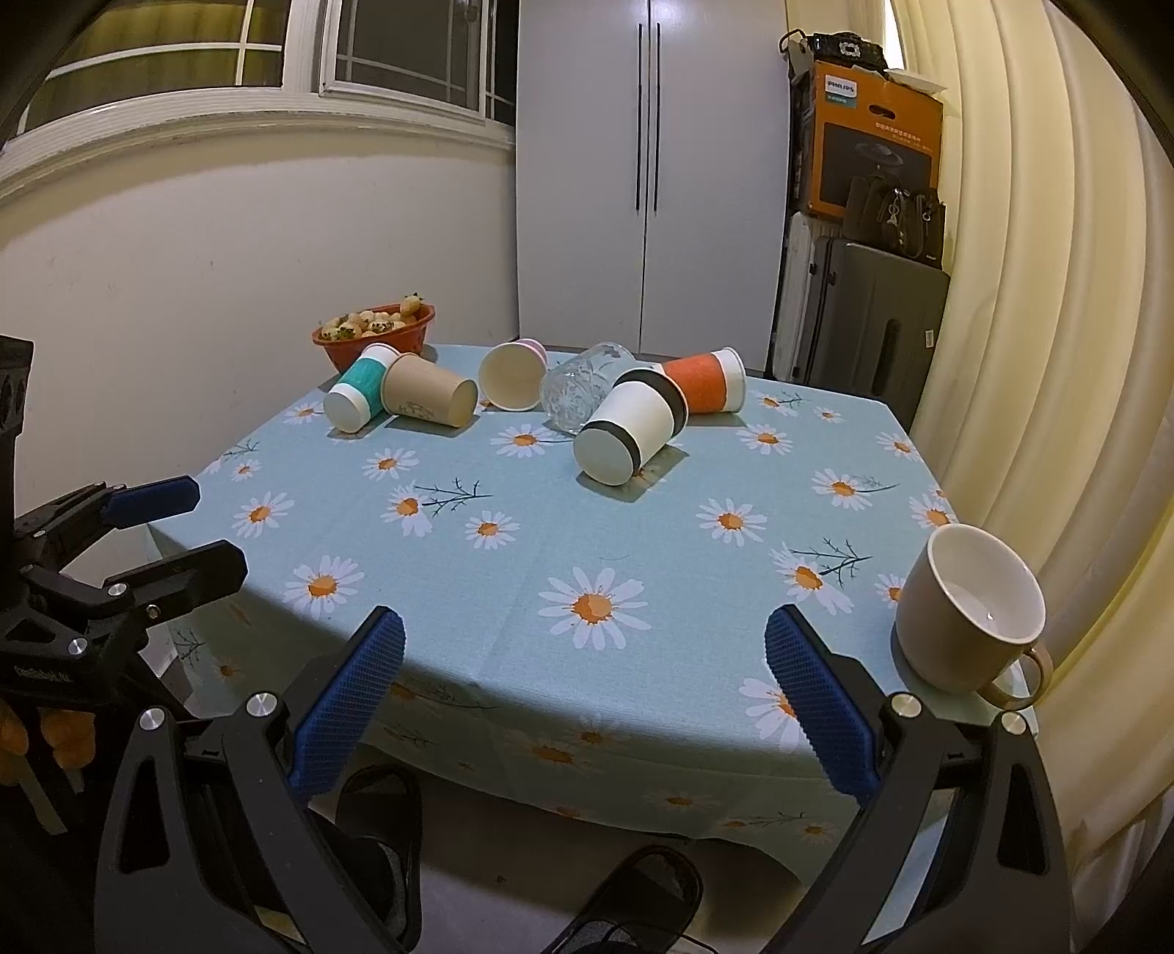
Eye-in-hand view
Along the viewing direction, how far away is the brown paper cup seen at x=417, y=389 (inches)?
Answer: approximately 16.7 in
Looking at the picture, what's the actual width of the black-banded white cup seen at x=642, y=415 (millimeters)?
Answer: approximately 59 mm
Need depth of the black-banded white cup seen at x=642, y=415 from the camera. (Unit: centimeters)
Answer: approximately 35.2 cm
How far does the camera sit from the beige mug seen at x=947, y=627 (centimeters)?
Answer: approximately 17.1 cm
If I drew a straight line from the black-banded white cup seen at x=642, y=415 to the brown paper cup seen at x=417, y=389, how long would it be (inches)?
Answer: approximately 9.0 in
